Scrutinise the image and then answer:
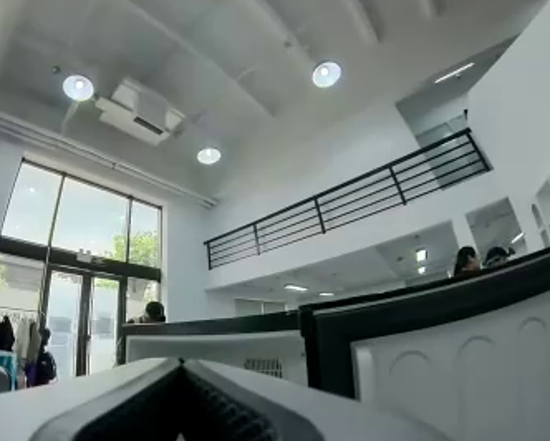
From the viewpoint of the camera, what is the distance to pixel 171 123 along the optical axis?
4404mm

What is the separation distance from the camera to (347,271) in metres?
5.17

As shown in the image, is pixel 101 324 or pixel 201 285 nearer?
pixel 101 324

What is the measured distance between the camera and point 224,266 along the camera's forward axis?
5.66 meters

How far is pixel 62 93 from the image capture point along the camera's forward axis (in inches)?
127.89

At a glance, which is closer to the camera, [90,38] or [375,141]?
[90,38]

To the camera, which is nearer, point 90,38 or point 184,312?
point 90,38

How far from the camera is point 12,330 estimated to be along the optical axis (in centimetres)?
194.1

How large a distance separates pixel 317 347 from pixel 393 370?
0.06 m

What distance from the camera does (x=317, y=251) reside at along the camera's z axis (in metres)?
4.83

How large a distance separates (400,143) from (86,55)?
18.225ft

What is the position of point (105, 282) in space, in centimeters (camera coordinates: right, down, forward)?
(-308.3, 116.3, 380.3)

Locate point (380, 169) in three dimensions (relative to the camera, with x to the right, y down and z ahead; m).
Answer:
(1.860, -0.875, 4.544)

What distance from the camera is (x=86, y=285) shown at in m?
3.47

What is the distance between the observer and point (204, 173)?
256.66 inches

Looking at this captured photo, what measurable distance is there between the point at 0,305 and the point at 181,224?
4071mm

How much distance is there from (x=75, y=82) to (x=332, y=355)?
14.965 ft

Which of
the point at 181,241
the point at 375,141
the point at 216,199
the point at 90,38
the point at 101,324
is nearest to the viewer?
the point at 90,38

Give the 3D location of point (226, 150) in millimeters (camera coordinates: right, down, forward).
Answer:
(-1148, -1769, 6110)

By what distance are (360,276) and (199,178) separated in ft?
14.66

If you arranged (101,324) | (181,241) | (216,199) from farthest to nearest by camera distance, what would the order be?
(216,199), (181,241), (101,324)

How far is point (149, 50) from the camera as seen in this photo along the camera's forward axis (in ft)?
11.28

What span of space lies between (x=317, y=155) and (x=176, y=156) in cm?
327.1
